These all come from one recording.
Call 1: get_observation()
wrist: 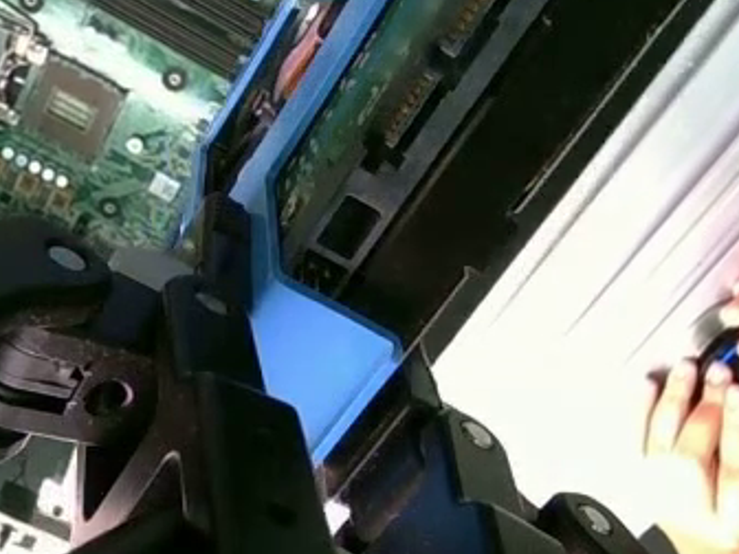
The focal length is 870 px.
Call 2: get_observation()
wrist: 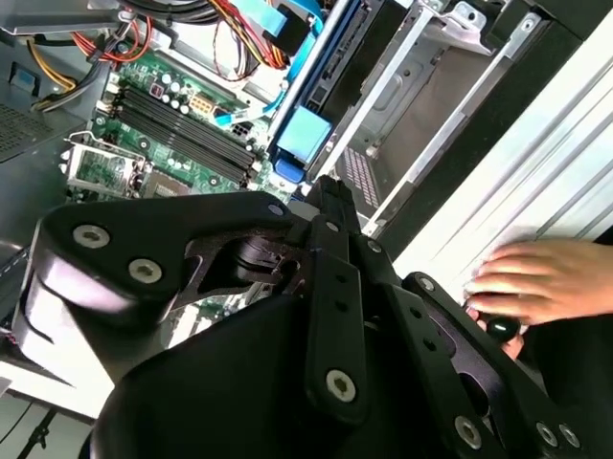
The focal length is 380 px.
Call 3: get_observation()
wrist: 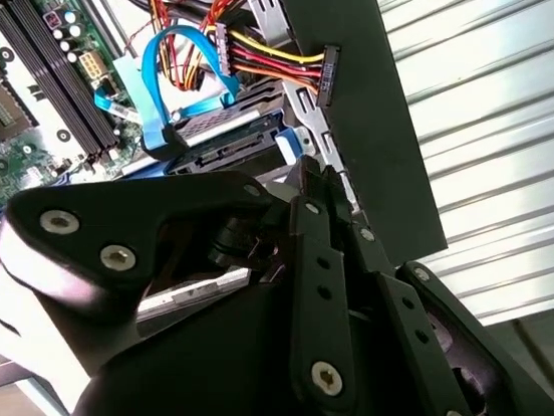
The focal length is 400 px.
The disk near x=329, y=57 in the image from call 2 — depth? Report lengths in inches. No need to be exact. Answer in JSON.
{"estimate_in": 8}
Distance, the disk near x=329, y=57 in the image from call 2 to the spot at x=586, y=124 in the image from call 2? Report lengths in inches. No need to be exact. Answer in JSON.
{"estimate_in": 12}
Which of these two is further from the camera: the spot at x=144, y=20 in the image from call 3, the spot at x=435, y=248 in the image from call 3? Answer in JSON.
{"estimate": "spot at x=144, y=20 in the image from call 3"}
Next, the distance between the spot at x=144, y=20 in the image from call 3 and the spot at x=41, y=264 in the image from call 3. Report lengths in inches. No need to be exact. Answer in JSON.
{"estimate_in": 12}
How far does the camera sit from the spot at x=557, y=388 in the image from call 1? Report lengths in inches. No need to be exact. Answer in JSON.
{"estimate_in": 21}
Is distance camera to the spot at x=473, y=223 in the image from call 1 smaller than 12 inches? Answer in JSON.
{"estimate": true}
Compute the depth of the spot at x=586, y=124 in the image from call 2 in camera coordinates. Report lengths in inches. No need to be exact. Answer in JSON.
{"estimate_in": 14}
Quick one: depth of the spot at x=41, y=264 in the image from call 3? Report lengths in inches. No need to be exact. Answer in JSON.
{"estimate_in": 3}
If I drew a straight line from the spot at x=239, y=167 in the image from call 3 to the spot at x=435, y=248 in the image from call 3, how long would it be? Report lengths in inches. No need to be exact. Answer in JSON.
{"estimate_in": 5}
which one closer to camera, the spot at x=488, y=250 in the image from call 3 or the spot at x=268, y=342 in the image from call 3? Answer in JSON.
{"estimate": "spot at x=268, y=342 in the image from call 3"}
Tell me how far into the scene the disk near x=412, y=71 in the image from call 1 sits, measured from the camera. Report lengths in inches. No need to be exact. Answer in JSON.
{"estimate_in": 5}
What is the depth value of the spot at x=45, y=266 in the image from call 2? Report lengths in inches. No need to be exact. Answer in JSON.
{"estimate_in": 3}
